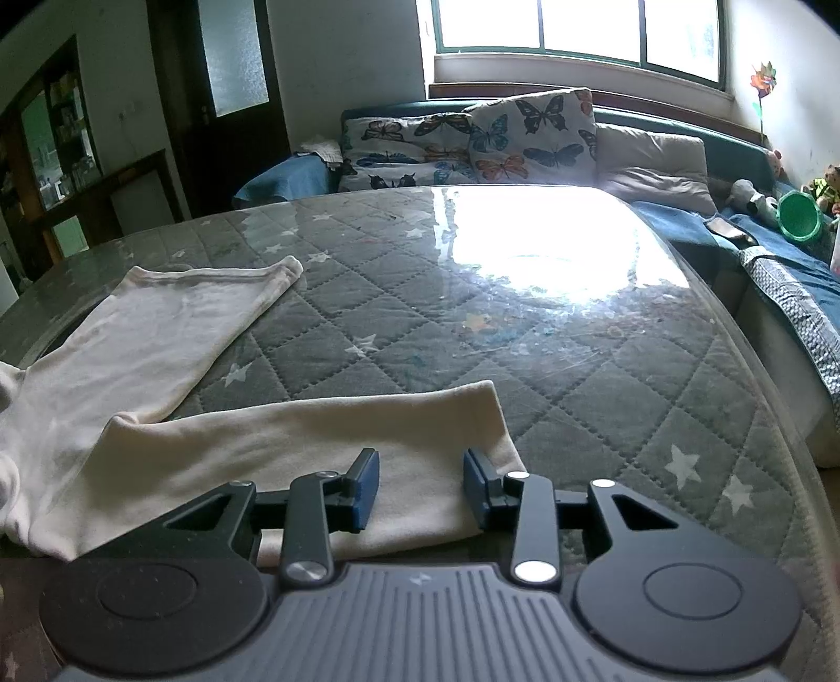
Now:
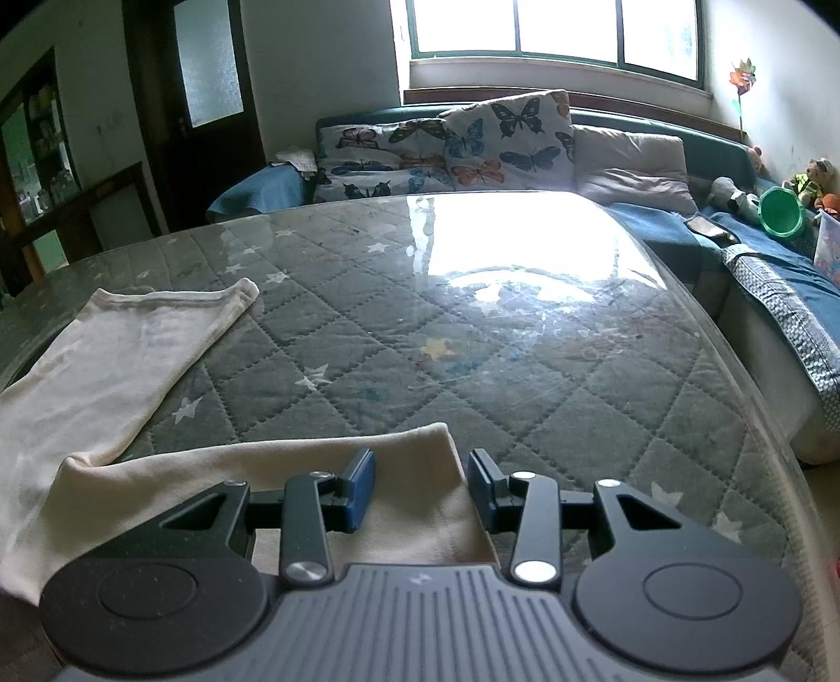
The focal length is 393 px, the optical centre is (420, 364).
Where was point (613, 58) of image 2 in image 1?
[636, 57]
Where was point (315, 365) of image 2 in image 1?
[363, 335]
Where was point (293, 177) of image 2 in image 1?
[319, 167]
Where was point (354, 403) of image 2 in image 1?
[402, 368]
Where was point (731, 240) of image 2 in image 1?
[749, 242]
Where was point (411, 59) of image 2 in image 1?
[435, 54]
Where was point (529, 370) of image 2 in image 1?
[561, 343]
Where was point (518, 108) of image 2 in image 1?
[542, 105]
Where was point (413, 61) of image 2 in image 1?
[438, 55]
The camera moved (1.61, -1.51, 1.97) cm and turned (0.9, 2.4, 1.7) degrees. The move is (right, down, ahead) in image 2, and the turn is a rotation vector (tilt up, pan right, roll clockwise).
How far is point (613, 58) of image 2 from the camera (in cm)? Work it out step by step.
Same point in image 1: (636, 57)
Lens distortion: too large to triangulate
Depth by eye ≈ 175.7 cm
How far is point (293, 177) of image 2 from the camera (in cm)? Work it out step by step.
Same point in image 1: (319, 167)
Lens distortion: too large to triangulate
Depth by eye ≈ 144.9 cm
